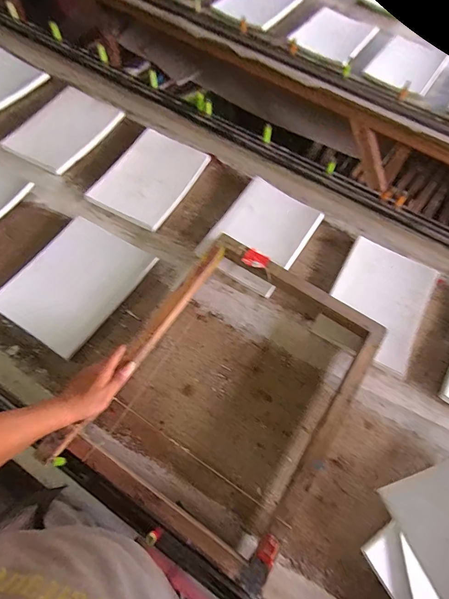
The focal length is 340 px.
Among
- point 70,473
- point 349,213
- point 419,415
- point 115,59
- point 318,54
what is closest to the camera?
point 70,473

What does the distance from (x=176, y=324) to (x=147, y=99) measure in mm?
694

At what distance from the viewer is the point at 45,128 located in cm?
91.1

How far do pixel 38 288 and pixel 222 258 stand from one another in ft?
1.268

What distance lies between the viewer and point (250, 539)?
0.543 meters

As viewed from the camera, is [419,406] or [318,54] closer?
[419,406]

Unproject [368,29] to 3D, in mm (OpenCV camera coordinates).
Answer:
(473, -886, 1122)

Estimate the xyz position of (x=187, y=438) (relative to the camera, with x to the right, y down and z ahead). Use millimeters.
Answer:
(-68, 256, 625)

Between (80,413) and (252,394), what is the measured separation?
304 millimetres

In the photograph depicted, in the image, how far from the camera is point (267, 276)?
2.313ft

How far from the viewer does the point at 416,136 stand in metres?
1.033

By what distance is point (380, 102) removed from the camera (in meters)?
1.034

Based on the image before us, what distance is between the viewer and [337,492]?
1.892 ft

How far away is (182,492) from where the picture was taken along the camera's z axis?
58.4cm

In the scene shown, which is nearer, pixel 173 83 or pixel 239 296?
pixel 239 296

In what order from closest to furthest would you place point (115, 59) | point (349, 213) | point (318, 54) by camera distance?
point (349, 213) < point (318, 54) < point (115, 59)

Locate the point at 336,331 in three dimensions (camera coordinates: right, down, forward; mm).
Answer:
(233, 68, 700)

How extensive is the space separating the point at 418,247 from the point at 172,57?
1308 mm

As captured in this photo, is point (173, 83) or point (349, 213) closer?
point (349, 213)

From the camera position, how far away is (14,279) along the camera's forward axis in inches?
28.61

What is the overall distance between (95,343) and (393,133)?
1.066m

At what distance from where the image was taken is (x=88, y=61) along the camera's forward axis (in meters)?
0.972

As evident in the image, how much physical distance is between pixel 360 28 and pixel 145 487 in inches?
56.66
